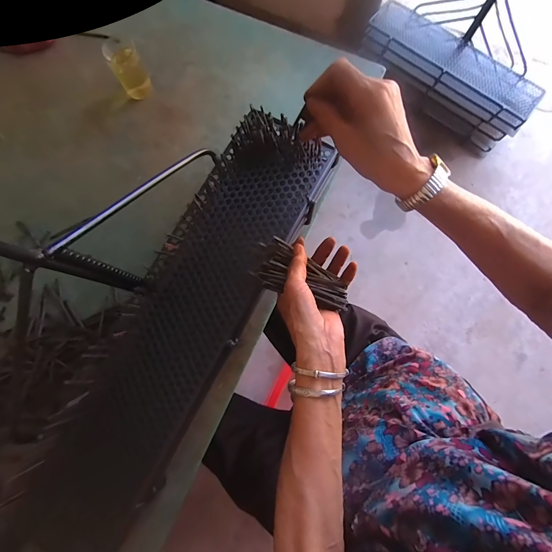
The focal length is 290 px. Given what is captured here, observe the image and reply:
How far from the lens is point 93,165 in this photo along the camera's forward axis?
1.676 ft

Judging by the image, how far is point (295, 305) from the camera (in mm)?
313

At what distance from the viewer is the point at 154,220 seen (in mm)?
499

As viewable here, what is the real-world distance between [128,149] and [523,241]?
0.59 metres

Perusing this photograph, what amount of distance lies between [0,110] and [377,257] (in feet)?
3.54

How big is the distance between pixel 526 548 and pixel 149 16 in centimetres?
84.0

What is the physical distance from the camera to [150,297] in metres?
0.38

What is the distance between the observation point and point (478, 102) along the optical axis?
100.4cm

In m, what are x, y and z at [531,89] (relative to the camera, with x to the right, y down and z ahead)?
(0.882, -0.646, 1.009)

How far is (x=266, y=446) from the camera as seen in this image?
1.517 feet

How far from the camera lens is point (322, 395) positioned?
29.3 cm

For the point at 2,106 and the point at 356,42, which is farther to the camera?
the point at 356,42

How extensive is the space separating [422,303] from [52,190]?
113.3cm

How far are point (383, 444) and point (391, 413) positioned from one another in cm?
4.4

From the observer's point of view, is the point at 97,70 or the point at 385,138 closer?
the point at 385,138

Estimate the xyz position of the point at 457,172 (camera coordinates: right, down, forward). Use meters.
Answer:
(0.765, -0.435, 1.229)

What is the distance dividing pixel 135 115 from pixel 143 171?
0.11 m

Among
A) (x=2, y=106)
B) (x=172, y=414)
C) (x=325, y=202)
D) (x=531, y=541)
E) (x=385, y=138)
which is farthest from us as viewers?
(x=325, y=202)

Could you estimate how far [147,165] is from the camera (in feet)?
1.69

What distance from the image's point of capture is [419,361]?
0.44m

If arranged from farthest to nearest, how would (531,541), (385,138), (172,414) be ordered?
(172,414) > (385,138) > (531,541)

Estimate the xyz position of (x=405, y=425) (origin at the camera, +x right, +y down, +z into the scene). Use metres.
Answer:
(0.156, 0.181, 0.352)

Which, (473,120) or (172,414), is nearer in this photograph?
(172,414)
